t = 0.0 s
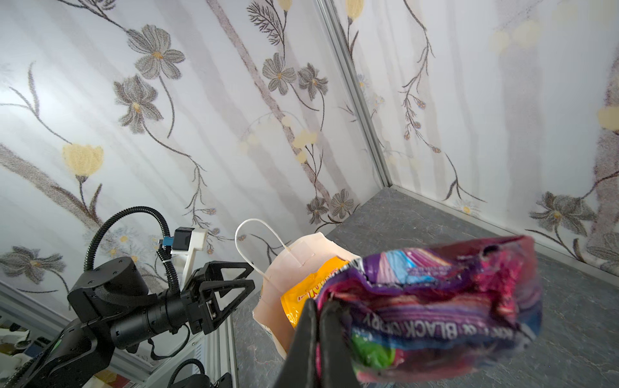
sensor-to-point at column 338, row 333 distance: 7 centimetres
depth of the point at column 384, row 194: 84 centimetres
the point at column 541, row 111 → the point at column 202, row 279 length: 64 centimetres
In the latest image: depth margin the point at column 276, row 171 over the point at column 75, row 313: 42 centimetres
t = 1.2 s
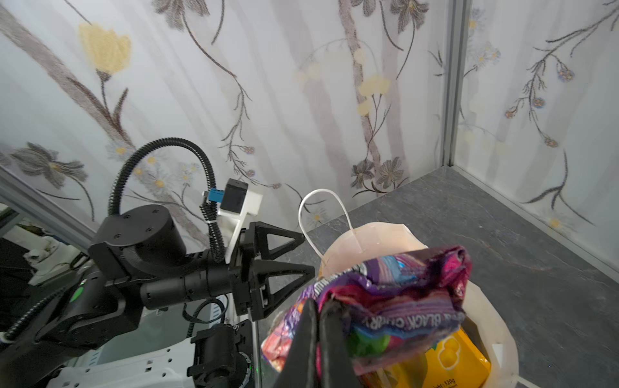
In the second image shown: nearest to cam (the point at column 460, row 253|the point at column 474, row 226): the point at column 460, row 253
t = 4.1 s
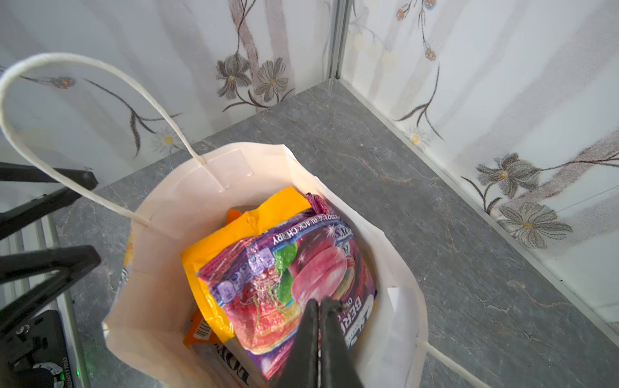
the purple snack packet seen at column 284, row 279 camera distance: 16 centimetres
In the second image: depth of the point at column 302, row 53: 48 centimetres
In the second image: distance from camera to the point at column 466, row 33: 53 centimetres
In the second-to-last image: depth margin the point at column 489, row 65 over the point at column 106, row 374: 17 centimetres
